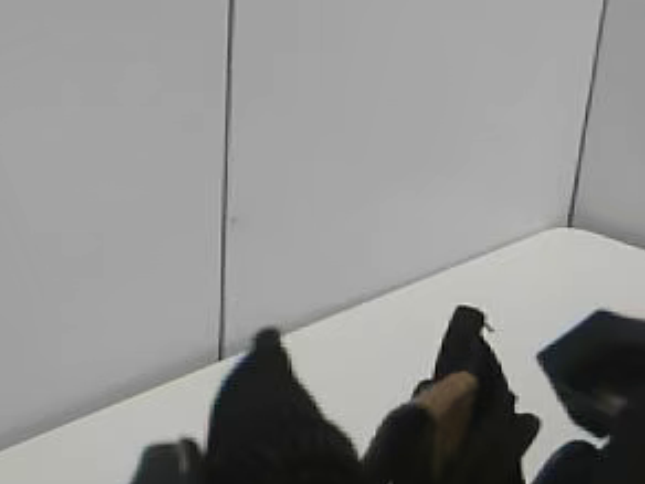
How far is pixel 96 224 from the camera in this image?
58.7 centimetres

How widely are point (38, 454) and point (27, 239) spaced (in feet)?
0.379

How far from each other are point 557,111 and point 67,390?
1.533ft

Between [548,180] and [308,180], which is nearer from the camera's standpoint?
[308,180]

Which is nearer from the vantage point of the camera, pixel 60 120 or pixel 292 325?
pixel 60 120

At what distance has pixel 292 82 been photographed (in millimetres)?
663

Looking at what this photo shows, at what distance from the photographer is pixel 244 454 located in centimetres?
11.2

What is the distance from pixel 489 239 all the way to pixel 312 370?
25.3 centimetres

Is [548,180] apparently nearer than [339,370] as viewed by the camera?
No

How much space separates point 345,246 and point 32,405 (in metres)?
0.249

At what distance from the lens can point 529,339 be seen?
726mm

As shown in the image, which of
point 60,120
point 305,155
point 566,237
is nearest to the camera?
point 60,120

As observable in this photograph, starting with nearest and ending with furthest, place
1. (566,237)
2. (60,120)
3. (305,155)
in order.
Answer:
1. (60,120)
2. (305,155)
3. (566,237)

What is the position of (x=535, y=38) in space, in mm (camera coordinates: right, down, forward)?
(157, -151, 829)

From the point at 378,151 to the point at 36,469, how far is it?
0.317 m

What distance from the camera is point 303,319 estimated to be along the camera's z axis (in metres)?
0.735

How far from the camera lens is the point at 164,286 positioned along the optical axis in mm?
636

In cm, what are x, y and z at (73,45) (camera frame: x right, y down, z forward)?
(-12.6, -10.0, 54.2)

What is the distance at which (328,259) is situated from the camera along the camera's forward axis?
0.734m

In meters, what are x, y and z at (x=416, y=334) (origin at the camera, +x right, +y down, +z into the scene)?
(0.061, 0.060, 0.717)

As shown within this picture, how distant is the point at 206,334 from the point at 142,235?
0.093 metres

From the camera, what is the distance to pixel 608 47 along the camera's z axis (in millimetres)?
887

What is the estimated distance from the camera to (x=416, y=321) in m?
0.737
